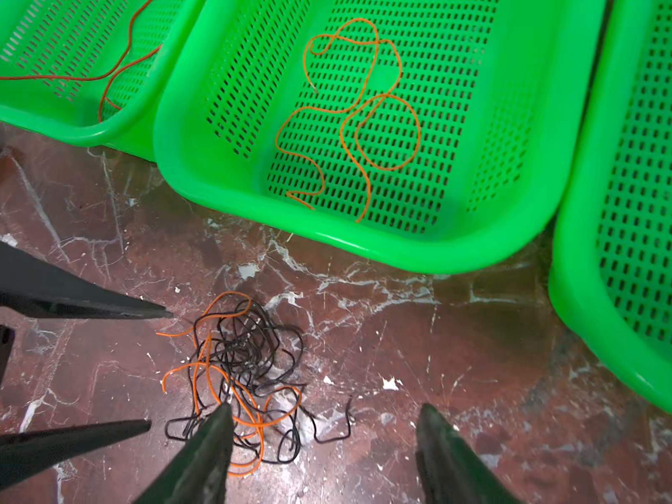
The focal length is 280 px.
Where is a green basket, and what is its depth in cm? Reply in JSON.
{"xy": [495, 58], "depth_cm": 25.9}
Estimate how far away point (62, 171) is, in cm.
36.9
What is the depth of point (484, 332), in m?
0.216
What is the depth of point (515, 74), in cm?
21.4
